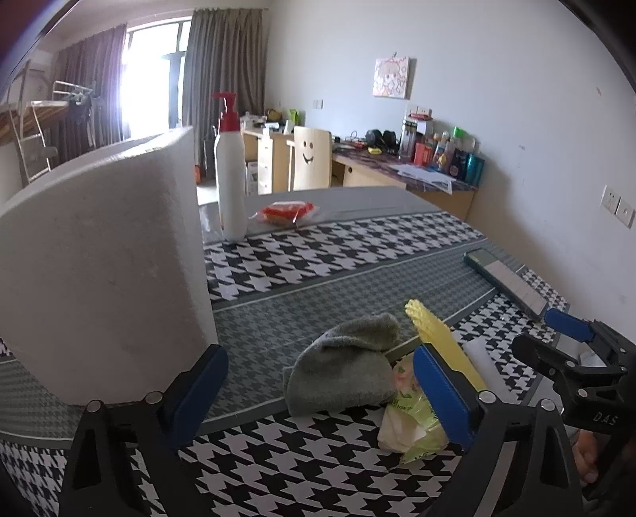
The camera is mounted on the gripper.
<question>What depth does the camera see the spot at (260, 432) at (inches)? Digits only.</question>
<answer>5.3</answer>
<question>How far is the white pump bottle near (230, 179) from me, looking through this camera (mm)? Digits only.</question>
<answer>261</answer>
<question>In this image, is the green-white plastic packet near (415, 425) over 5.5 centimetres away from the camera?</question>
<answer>Yes</answer>
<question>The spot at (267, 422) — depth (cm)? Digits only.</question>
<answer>14.0</answer>
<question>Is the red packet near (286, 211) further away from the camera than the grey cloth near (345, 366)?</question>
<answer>Yes</answer>
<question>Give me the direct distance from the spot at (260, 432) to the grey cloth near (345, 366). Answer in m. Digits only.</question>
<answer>0.074</answer>
